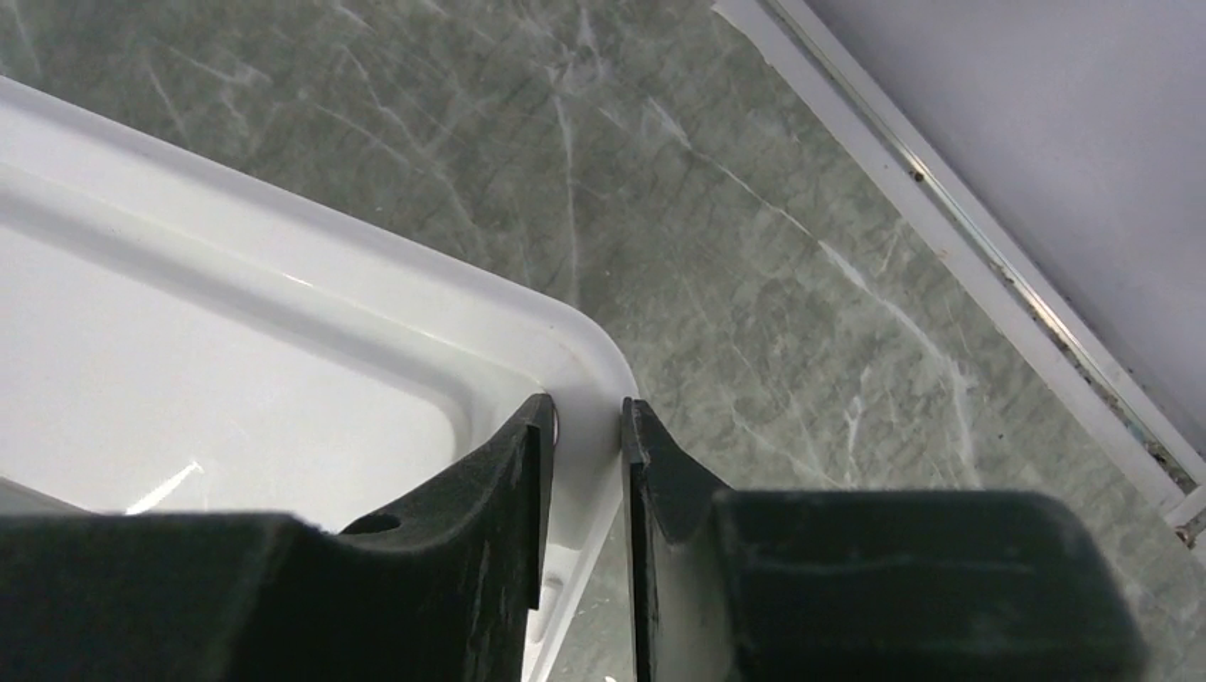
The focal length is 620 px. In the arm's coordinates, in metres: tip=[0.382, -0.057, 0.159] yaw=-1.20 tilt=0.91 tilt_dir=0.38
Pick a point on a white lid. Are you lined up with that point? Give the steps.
White lid: at (265, 361)
Where the gripper would land if lowered vertically: (590, 415)
Offset right in the picture ≈ -0.078 m
Offset up in the picture ≈ 0.013 m
Picture right, in the arm's axes = (cos(yaw), sin(yaw)) = (cos(-1.20), sin(-1.20)) = (0.362, -0.932)
Picture up, in the arm's axes = (-sin(yaw), cos(yaw)) = (0.932, 0.362)
Move = offset right × picture right + offset up × picture up = -0.078 × (0.362, -0.932) + 0.013 × (0.932, 0.362) = (-0.016, 0.077) m
New position = tip + move = (0.382, -0.057) + (-0.016, 0.077) = (0.366, 0.020) m
Distance to move = √((-0.016)² + 0.077²) = 0.079 m
Lined up (within 0.02 m)? 0.079 ≥ 0.02, so no
